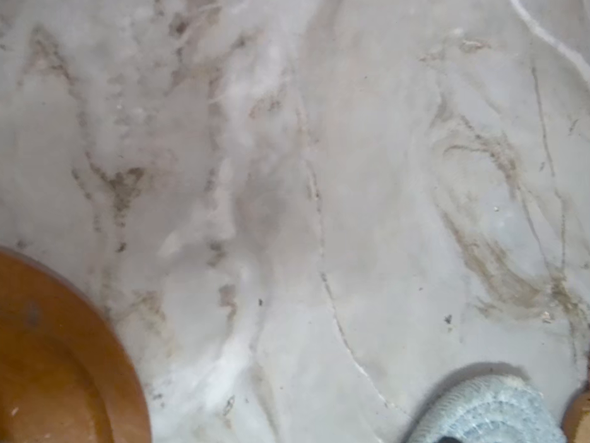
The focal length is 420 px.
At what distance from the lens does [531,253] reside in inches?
8.47

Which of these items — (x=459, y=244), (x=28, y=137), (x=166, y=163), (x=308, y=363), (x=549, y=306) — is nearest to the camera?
(x=28, y=137)

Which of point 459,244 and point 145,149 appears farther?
point 459,244

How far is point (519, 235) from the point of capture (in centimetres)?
21.0

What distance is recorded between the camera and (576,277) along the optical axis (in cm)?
23.6

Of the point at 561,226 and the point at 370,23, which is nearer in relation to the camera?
the point at 370,23

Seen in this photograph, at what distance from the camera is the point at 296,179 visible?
14.3 centimetres

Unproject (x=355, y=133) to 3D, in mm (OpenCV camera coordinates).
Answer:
(20, -29, 157)

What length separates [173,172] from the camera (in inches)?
4.70

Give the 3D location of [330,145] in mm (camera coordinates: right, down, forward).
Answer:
(10, -24, 151)

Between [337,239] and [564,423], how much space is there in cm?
16.2

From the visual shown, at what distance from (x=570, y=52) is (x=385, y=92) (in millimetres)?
116

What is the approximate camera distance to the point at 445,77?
0.595 feet

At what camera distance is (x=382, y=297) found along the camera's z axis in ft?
0.54

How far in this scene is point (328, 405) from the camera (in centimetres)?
15.2

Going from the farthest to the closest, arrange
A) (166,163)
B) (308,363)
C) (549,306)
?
(549,306), (308,363), (166,163)

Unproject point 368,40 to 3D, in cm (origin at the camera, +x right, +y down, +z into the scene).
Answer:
(2.4, -6.0, 15.9)

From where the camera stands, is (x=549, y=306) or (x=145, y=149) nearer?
(x=145, y=149)

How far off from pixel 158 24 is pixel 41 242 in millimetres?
65

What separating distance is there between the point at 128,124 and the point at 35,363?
6.2 cm

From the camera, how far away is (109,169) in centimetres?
10.9

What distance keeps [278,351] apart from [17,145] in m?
0.10
